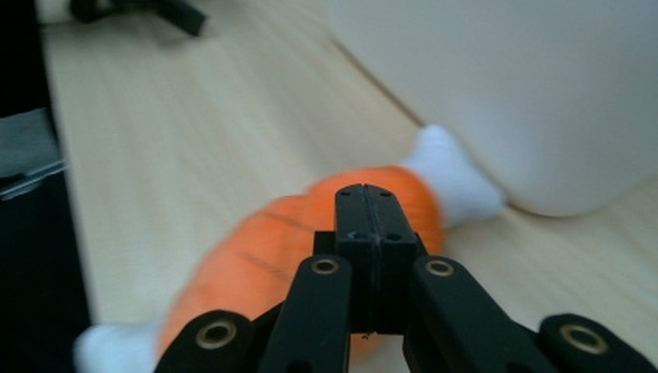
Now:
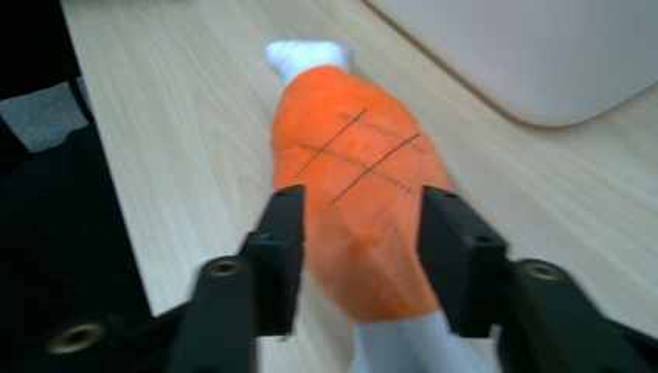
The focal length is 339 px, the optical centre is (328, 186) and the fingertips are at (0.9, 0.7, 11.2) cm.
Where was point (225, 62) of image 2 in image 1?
[214, 122]
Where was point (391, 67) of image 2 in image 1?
[386, 138]
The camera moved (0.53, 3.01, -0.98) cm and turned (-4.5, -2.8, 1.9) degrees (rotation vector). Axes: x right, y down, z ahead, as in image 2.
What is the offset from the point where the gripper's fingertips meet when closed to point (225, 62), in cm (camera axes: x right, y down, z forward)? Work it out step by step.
Match in image 1: (214, 122)
Lens distortion: small
With the camera's turn undone = (214, 122) rotated by (4.5, 2.8, -1.9) degrees = (228, 99)
Shift in y = 99 − 62 = 37 px
Pixels from centre = 99 − 186 = -87 px
Depth = (focal length × move down − pixels from centre × move ahead) ÷ shift = (339 × 3.01 − (-87) × (-0.98)) ÷ 37 = (1020.39 − 85.26) ÷ 37 = 935.13 ÷ 37 = 25.3 cm
Right of the camera = (x − centre x) × depth ÷ focal length = (225 − 328) × 25.3 ÷ 339 = -7.7 cm
Down from the camera = (y − centre y) × depth ÷ focal length = (62 − 186) × 25.3 ÷ 339 = -9.3 cm
From the fingertips = (right, down, depth) − fingertips = (-7.7, -9.3, 25.3) − (0.9, 0.7, 11.2) = (-8.6, -10.0, 14.1) cm
Between the fingers? no
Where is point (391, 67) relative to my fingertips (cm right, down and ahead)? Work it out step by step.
Match in image 1: (386, 138)
Lens distortion: small
With the camera's turn undone = (386, 138) rotated by (4.5, 2.8, -1.9) degrees = (402, 108)
Shift in y = 108 − 67 = 41 px
Pixels from centre = 108 − 186 = -78 px
Depth = (focal length × move down − pixels from centre × move ahead) ÷ shift = (339 × 3.01 − (-78) × (-0.98)) ÷ 41 = (1020.39 − 76.44) ÷ 41 = 943.95 ÷ 41 = 23.0 cm
Right of the camera = (x − centre x) × depth ÷ focal length = (391 − 328) × 23.0 ÷ 339 = 4.3 cm
Down from the camera = (y − centre y) × depth ÷ focal length = (67 − 186) × 23.0 ÷ 339 = -8.1 cm
From the fingertips = (right, down, depth) − fingertips = (4.3, -8.1, 23.0) − (0.9, 0.7, 11.2) = (3.4, -8.8, 11.8) cm
Between the fingers? no
